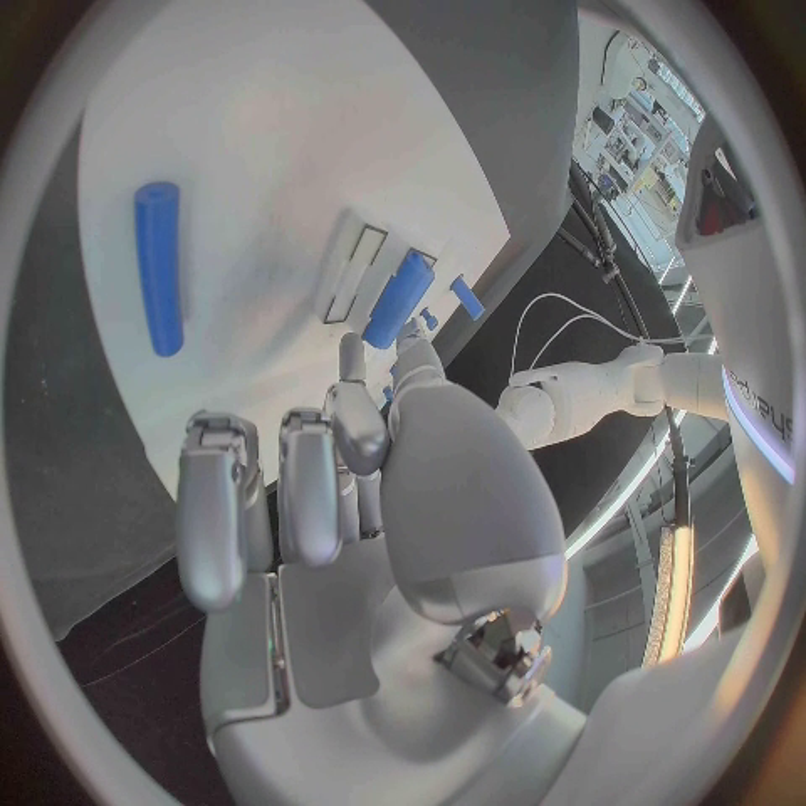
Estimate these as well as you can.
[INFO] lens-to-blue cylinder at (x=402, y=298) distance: 0.142 m.
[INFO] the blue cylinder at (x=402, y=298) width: 0.022 m.
